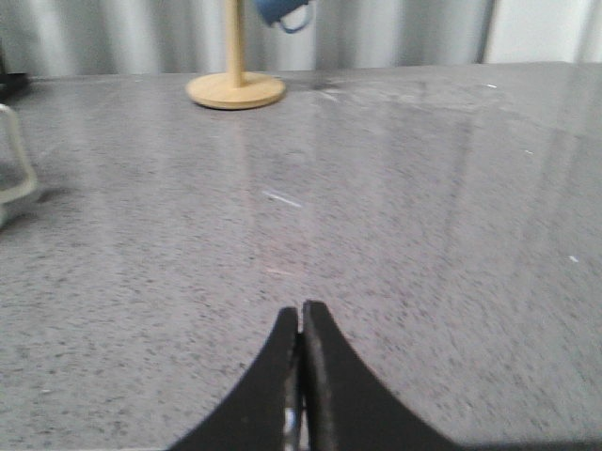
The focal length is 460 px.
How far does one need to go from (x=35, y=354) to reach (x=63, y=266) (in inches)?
3.06

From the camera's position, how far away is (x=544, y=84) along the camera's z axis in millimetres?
636

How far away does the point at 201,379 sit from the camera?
0.23 meters

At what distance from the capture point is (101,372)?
23.3cm

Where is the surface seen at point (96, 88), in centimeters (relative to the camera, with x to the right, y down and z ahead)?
(-28.6, -17.9, 66.3)

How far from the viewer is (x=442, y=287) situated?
281 mm

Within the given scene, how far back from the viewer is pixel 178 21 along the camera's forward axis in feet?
2.30

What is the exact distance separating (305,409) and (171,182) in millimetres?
341

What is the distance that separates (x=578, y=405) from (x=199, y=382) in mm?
175

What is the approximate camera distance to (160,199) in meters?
0.38

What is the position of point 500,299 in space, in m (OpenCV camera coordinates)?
(0.118, 0.049, 0.272)

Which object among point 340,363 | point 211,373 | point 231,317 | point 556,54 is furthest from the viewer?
point 556,54

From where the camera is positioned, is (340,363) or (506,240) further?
(506,240)

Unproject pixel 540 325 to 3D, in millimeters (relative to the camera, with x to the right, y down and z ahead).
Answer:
(132, 60, 254)

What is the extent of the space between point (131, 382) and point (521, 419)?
7.12 inches

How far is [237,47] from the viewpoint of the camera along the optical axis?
23.04 inches

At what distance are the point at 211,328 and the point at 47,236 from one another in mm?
166

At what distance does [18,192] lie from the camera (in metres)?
0.37

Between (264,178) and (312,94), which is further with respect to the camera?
(312,94)

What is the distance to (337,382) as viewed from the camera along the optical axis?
77 millimetres

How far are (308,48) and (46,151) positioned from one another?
0.43 metres

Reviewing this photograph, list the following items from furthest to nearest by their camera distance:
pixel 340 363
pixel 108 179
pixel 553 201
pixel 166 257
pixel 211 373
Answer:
pixel 108 179 → pixel 553 201 → pixel 166 257 → pixel 211 373 → pixel 340 363

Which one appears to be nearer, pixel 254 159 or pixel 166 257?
pixel 166 257
